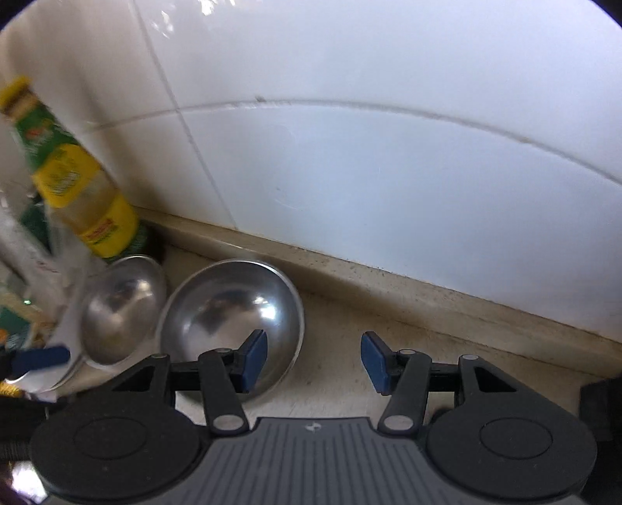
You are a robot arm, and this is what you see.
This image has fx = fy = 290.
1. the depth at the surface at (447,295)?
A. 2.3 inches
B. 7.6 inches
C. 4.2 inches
B
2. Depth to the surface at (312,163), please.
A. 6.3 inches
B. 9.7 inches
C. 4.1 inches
A
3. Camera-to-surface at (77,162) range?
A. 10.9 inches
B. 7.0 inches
B
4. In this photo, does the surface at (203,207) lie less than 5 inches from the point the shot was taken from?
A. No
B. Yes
A
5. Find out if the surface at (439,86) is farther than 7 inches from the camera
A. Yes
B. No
B
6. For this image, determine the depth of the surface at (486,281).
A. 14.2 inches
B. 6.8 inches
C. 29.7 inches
B
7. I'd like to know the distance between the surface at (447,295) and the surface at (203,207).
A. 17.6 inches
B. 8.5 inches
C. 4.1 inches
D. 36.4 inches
B
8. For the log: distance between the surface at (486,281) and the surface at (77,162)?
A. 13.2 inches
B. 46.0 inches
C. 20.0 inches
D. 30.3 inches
A
